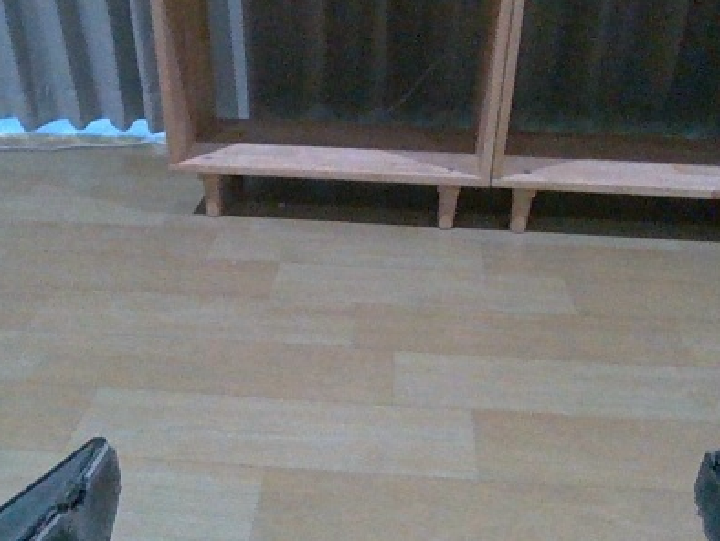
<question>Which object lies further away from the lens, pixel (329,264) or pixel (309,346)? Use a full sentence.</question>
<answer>From the camera's viewpoint, the farther of pixel (329,264) and pixel (309,346) is pixel (329,264).</answer>
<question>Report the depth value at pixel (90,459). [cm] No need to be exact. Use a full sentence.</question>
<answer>In this image, the depth of pixel (90,459) is roughly 9 centimetres.</answer>
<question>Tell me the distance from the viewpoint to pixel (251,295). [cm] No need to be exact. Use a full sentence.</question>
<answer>Pixel (251,295) appears at a camera distance of 117 centimetres.</answer>
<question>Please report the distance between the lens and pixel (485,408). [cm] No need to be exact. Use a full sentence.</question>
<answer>Pixel (485,408) has a depth from the camera of 92 centimetres.</answer>
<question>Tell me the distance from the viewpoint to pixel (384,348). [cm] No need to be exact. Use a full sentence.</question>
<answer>In camera coordinates, pixel (384,348) has a depth of 104 centimetres.</answer>
